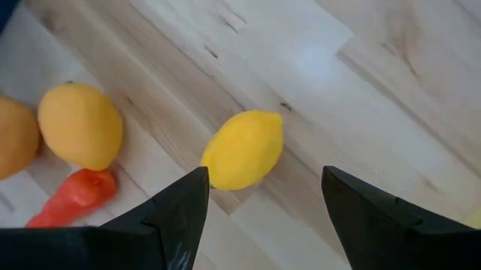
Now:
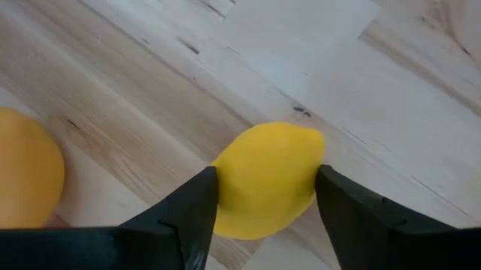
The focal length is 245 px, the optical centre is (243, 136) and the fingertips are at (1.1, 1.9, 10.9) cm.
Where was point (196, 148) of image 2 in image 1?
[208, 124]
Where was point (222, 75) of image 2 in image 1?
[231, 74]
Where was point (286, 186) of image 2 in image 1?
[257, 157]
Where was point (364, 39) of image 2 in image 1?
[338, 57]
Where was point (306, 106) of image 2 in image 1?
[289, 103]
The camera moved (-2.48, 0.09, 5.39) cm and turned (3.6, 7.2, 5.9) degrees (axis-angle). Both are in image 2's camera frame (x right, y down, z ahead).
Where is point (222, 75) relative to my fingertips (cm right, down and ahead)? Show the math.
Same point in image 1: (231, 74)
Lens distortion: small
With the camera's turn undone = (231, 74) rotated by (-3.6, -7.2, -5.9) degrees = (195, 92)
Shift in x = 195 - 222 = -27 px
Pixels from centre = 195 - 243 = -48 px
Depth = (focal length · move right - pixels from centre · move ahead) / shift = (245 · (-2.48) - (-48) · 5.39) / (-27) = (-607.6 - (-258.72)) / (-27) = -348.88 / (-27) = 12.9 cm
Right of the camera = (x - centre x) · depth / focal length = (222 - 243) · 12.9 / 245 = -1.1 cm
Down from the camera = (y - centre y) · depth / focal length = (75 - 136) · 12.9 / 245 = -3.2 cm
Offset = (right, down, depth) - fingertips = (-1.1, -3.2, 12.9) - (1.1, 1.9, 10.9) = (-2.2, -5.1, 2.0) cm
Between the fingers? no
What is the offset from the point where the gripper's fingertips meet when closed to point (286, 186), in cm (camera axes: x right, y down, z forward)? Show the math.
Same point in image 1: (257, 157)
Lens distortion: small
With the camera's turn undone = (257, 157) rotated by (-3.6, -7.2, -5.9) degrees = (229, 173)
Shift in x = 229 - 286 = -57 px
Pixels from centre = 229 - 243 = -14 px
Depth = (focal length · move right - pixels from centre · move ahead) / shift = (245 · (-2.48) - (-14) · 5.39) / (-57) = (-607.6 - (-75.46)) / (-57) = -532.14 / (-57) = 9.3 cm
Right of the camera = (x - centre x) · depth / focal length = (286 - 243) · 9.3 / 245 = 1.6 cm
Down from the camera = (y - centre y) · depth / focal length = (186 - 136) · 9.3 / 245 = 1.9 cm
Offset = (right, down, depth) - fingertips = (1.6, 1.9, 9.3) - (1.1, 1.9, 10.9) = (0.5, 0.0, -1.6) cm
Between the fingers? yes
